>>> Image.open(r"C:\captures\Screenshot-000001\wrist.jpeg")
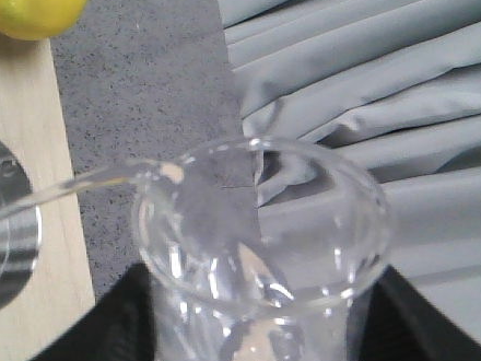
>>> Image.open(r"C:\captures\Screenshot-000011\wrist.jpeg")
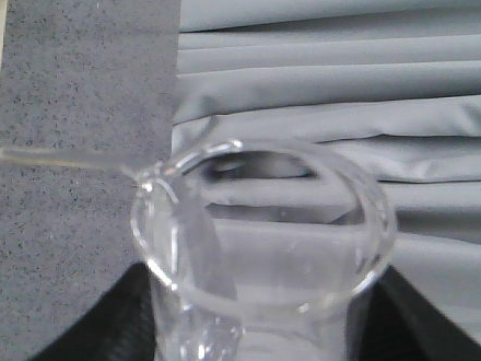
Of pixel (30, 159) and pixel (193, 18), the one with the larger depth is pixel (193, 18).
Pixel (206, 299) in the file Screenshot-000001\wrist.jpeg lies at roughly 3.5 in from the camera.
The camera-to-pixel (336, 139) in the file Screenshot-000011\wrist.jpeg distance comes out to 23.5 in.
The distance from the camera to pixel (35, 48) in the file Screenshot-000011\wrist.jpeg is 15.7 in.
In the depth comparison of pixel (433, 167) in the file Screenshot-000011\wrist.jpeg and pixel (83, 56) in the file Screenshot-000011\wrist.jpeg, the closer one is pixel (83, 56) in the file Screenshot-000011\wrist.jpeg.
